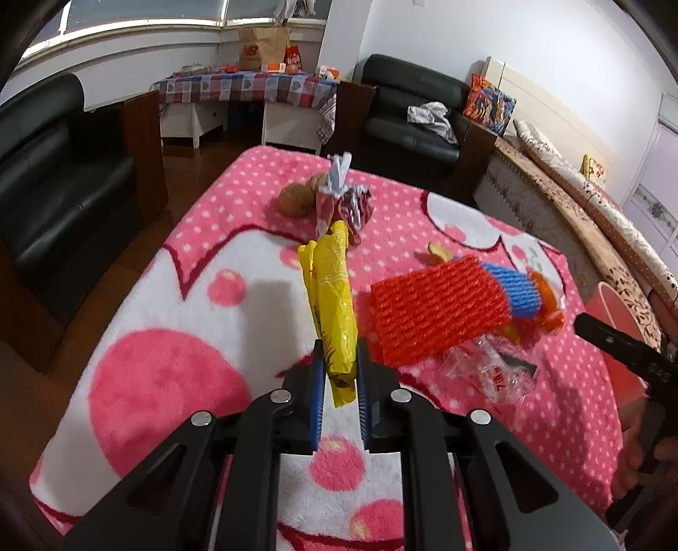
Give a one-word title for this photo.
Tidying
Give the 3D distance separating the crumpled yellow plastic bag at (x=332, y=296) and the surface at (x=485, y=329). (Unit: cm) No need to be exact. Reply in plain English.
I'd say 10cm.
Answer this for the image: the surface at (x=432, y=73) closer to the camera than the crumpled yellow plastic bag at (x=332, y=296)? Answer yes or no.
no
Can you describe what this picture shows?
A black gripper holds a crumpled yellow wrapper over a table with a pink and white spotted cover, with a red textured cloth and other wrappers on it, in a room with black armchairs.
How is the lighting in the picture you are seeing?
The room is fairly well lit, with brighter light near the windows and darker areas around the edges.
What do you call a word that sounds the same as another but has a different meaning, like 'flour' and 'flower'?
It is called a homophone.
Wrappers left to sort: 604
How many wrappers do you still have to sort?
I still have 604 wrappers to sort.
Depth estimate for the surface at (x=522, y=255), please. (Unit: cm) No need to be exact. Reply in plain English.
Roughly 30cm.
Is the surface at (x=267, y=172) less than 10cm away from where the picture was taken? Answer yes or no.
no
